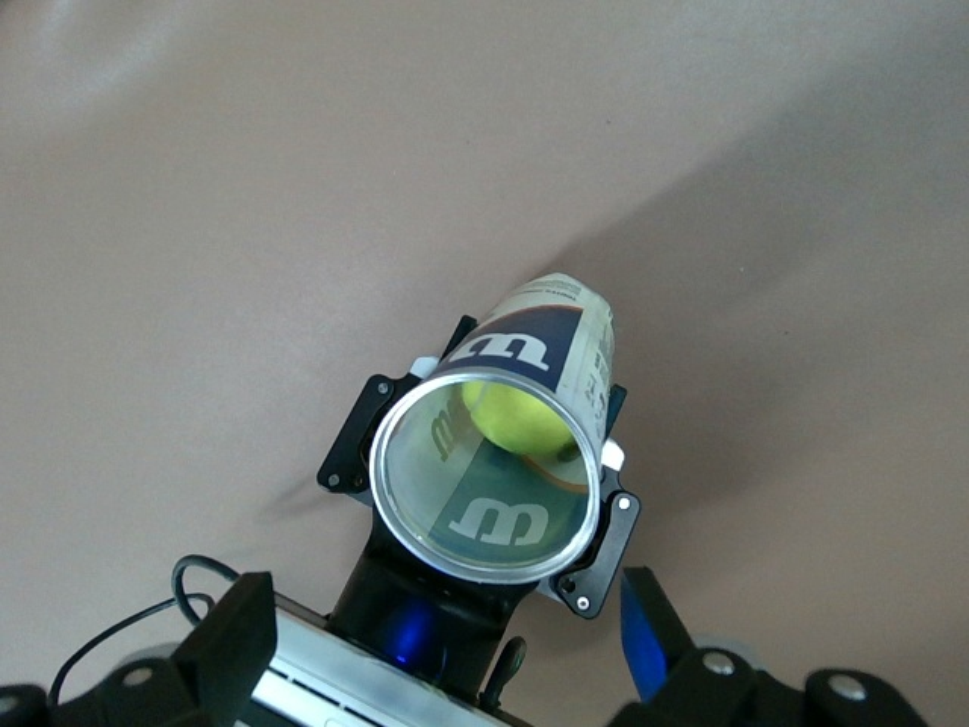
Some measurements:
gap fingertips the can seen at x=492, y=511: 5.4 centimeters
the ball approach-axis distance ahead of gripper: 7.5 centimeters
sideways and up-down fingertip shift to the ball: 2.0 centimeters right and 3.1 centimeters up
